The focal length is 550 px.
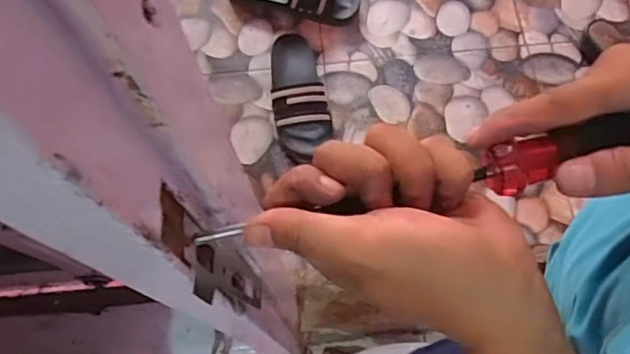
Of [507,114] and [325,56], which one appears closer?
[507,114]

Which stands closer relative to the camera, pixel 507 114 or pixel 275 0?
pixel 507 114

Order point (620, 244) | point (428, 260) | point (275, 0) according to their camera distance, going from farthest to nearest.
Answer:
point (275, 0) → point (620, 244) → point (428, 260)

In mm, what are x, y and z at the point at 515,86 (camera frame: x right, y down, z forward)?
(377, -170, 1015)

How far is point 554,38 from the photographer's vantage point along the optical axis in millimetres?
1056

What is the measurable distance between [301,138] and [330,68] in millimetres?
167

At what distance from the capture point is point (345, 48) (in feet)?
3.536

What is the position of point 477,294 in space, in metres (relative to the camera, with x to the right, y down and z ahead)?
(0.068, 0.049, 0.226)

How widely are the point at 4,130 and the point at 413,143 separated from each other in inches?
27.48

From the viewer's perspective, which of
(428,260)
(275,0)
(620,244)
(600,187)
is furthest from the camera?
(275,0)

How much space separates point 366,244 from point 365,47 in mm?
897

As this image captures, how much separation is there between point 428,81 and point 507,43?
18.1 cm

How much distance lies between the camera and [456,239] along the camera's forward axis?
9.08 inches

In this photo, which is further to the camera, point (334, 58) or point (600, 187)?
point (334, 58)

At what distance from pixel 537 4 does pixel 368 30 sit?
347 mm

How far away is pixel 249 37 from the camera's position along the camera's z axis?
3.598ft

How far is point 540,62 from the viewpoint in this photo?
103.4 centimetres

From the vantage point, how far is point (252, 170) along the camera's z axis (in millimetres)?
994

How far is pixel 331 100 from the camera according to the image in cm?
102.3

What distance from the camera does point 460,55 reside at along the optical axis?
1059 millimetres

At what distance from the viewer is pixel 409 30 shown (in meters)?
1.082

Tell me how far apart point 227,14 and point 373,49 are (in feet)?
0.993

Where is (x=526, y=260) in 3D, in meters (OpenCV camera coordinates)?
(0.096, 0.038, 0.245)
